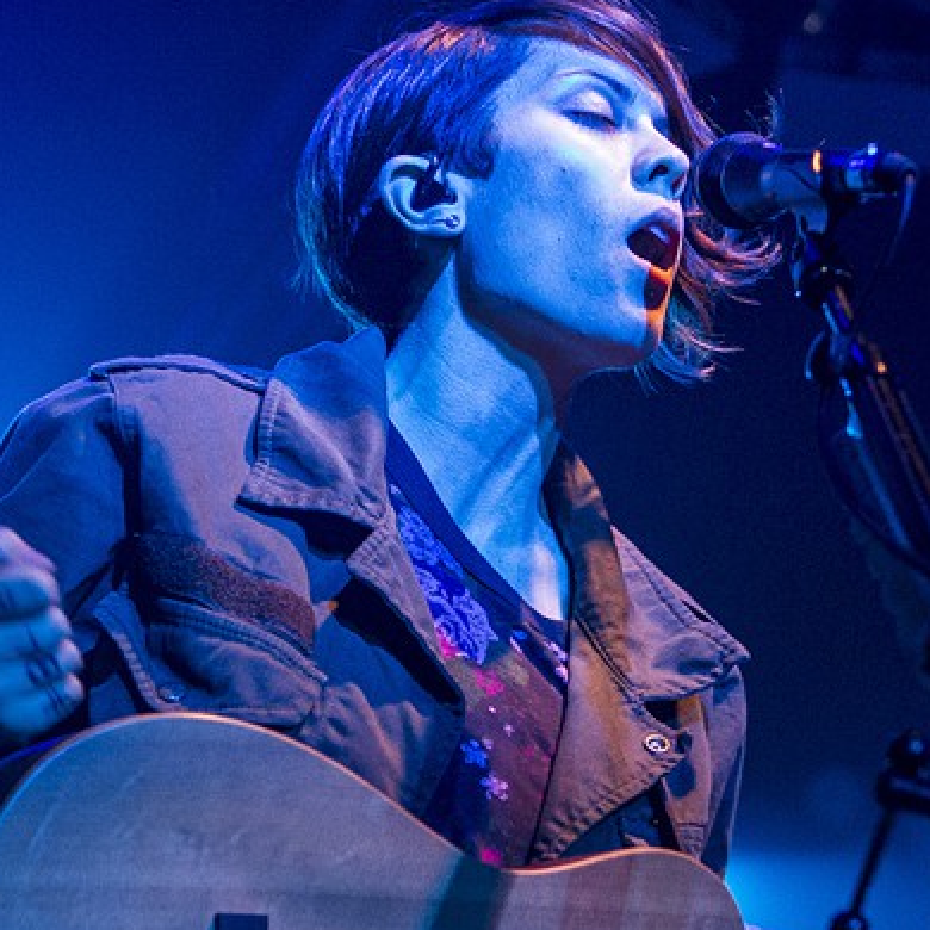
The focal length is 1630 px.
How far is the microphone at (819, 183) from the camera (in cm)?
211.3
